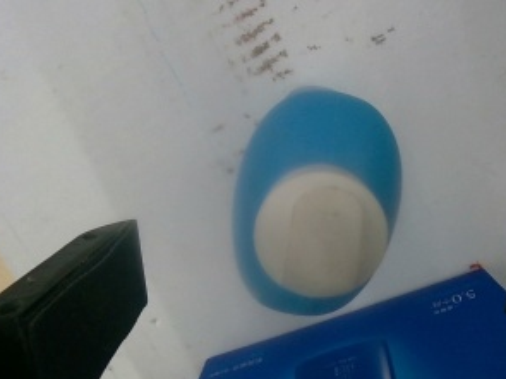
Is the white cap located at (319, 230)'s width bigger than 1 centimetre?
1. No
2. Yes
2
